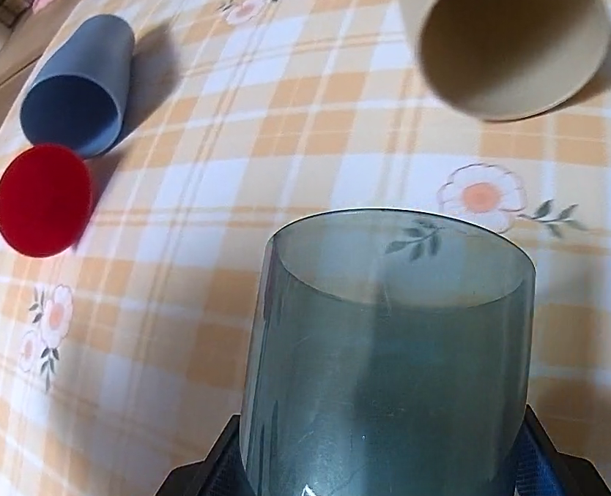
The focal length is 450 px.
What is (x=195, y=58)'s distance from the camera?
27.8 centimetres

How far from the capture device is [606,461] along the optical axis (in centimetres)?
10.3

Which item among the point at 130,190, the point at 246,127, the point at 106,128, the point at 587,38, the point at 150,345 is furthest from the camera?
the point at 106,128

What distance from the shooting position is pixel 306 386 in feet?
0.266

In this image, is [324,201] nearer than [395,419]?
No

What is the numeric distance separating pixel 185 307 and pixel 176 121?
0.120 m

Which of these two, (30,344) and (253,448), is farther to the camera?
(30,344)

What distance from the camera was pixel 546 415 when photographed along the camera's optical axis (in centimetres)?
11.7

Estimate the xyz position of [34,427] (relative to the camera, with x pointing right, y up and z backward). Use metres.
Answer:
(-0.171, -0.100, -0.225)

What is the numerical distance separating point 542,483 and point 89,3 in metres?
0.661

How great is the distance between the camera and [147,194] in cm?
24.0

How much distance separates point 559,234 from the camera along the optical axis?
0.449 feet

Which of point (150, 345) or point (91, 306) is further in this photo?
point (91, 306)

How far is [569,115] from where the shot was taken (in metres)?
0.151

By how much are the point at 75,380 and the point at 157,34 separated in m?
0.264

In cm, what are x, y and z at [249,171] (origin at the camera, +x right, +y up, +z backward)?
(-2.7, 3.6, -21.0)

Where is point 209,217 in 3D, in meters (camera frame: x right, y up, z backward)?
(-0.045, 0.015, -0.210)

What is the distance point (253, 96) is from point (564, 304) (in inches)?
7.12

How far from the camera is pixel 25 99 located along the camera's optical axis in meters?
0.232

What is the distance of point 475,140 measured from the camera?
0.165 metres

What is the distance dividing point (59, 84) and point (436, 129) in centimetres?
25.4

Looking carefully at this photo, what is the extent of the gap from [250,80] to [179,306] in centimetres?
12.7

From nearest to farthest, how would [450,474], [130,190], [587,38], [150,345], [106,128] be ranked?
[450,474] < [587,38] < [150,345] < [130,190] < [106,128]
